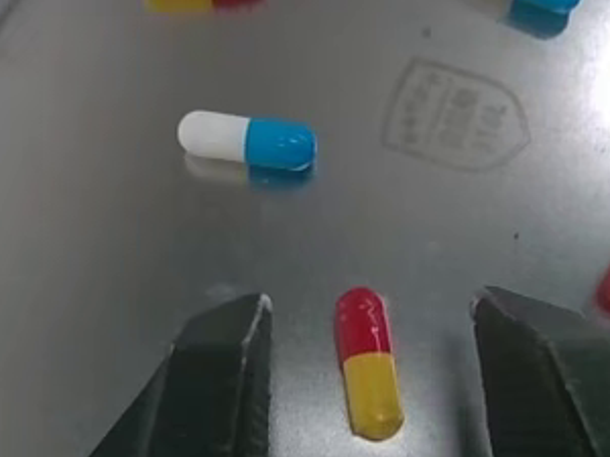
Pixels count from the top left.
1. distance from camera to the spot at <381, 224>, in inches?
Around 4.8 inches.
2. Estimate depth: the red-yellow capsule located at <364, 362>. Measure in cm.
Somewhere near 11.0 centimeters.
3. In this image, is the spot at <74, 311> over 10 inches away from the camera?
nope
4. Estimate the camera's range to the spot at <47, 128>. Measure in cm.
About 13.2 centimeters from the camera.
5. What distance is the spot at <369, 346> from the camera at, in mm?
The spot at <369, 346> sits about 111 millimeters away.
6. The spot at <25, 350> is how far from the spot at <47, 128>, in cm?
The distance is about 3.8 centimeters.
